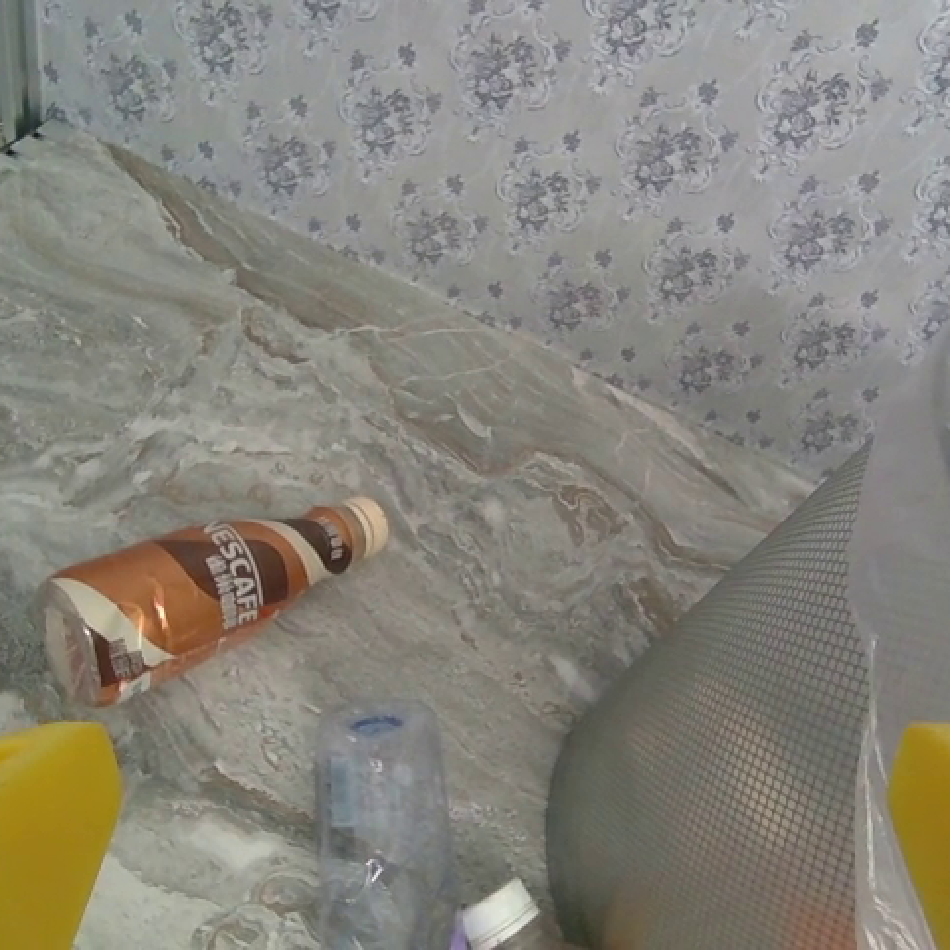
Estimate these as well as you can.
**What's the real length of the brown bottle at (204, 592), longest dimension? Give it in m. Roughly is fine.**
Around 0.17 meters long.

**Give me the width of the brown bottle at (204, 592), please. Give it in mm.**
Probably around 53 millimeters.

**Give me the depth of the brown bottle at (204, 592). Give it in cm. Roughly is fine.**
Its depth is about 32 centimeters.

